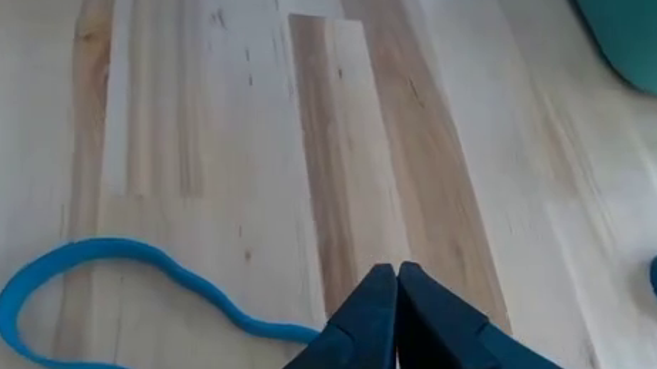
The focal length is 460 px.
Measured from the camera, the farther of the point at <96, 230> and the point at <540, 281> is the point at <540, 281>.
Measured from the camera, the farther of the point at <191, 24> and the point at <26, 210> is the point at <191, 24>.
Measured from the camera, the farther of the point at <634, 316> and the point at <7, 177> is the point at <634, 316>.
